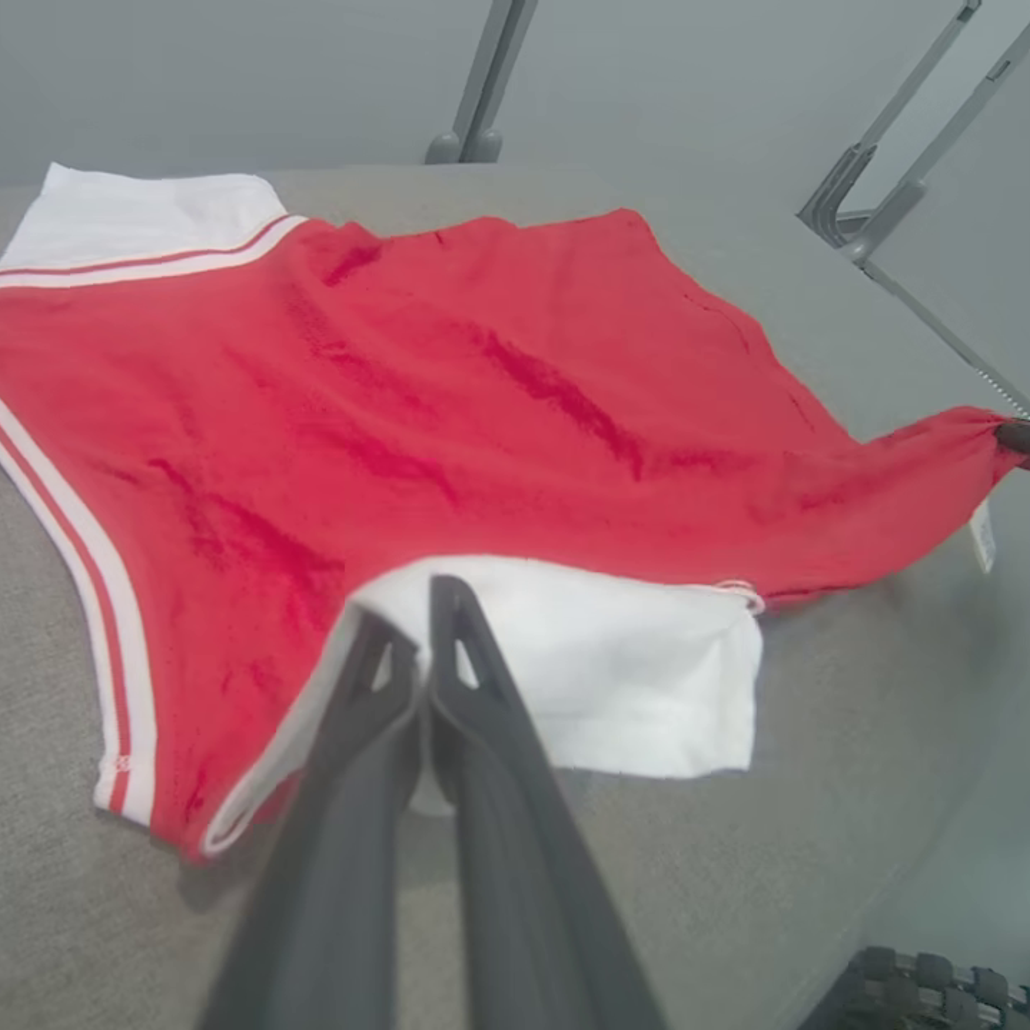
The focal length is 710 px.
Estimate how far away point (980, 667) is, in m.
0.363
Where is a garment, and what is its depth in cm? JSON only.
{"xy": [293, 405], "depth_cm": 29.1}
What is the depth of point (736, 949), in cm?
24.5
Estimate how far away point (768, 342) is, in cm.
46.7
